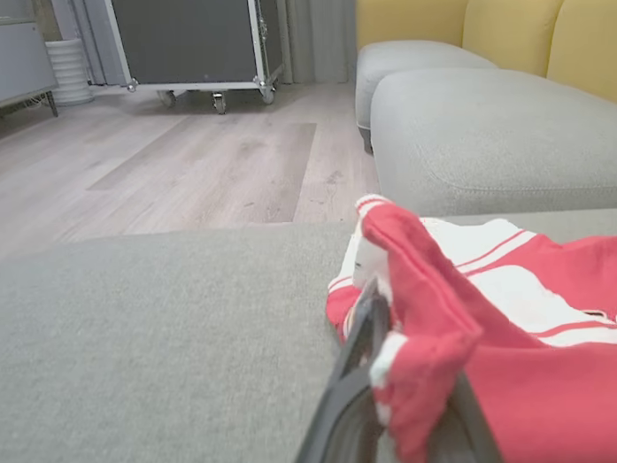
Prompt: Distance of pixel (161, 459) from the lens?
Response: 19 cm.

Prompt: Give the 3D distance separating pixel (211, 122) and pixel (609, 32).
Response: 188 cm.

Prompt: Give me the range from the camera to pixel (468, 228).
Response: 32 cm.

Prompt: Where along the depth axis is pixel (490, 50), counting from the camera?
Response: 198 cm.

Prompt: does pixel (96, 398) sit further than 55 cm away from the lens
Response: Nope.

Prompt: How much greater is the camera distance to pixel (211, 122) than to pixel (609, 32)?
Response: 138 cm.

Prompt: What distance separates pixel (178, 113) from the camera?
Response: 267 cm.

